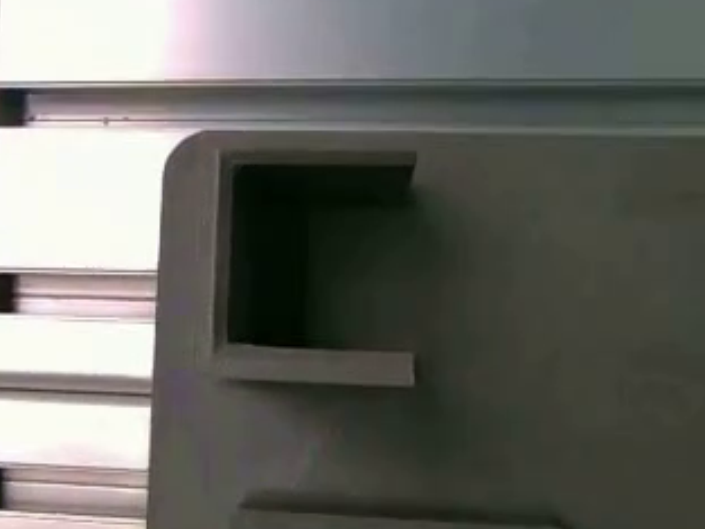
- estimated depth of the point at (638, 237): 16.3 cm
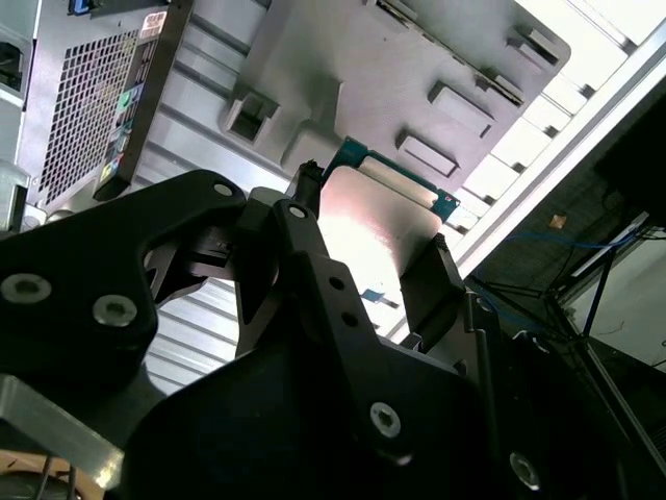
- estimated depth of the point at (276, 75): 33.0 cm
